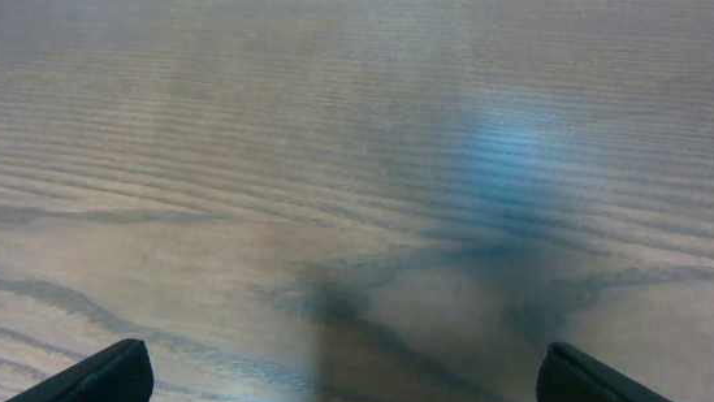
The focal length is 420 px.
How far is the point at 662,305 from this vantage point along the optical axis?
184 millimetres

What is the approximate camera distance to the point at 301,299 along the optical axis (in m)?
0.198

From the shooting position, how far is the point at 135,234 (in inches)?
8.74

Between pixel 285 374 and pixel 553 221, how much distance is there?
0.144 metres

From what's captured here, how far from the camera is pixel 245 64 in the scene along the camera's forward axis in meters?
0.269

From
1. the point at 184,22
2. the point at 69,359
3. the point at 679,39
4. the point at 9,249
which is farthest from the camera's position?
the point at 184,22

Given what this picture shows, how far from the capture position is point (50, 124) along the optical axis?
264 millimetres

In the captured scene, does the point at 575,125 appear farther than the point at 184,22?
No

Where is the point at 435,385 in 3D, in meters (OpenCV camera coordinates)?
(0.033, 0.078, 0.177)

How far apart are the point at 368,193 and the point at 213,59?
0.144 metres

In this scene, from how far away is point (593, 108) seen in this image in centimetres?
23.1

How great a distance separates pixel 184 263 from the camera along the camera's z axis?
21.2 cm

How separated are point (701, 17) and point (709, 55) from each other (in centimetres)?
2.8

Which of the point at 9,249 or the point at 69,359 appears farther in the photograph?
the point at 9,249

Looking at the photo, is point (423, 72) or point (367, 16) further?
point (367, 16)

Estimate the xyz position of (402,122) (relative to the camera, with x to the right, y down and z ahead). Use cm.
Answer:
(2.5, -4.3, 23.8)

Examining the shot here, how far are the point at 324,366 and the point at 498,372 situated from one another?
0.074m

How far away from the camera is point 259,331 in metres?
0.193

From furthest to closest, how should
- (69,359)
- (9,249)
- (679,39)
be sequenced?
(679,39), (9,249), (69,359)

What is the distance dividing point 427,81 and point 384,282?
4.82 inches

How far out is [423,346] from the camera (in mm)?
184

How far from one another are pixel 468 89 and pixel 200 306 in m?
0.185

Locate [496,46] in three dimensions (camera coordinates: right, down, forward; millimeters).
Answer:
(83, -92, 256)
